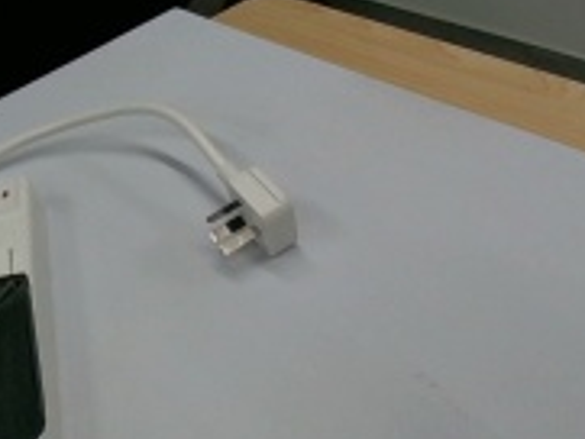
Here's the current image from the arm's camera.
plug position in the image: [256, 211]
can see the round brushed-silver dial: N
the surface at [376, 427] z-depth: 264 mm
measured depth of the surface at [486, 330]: 292 mm
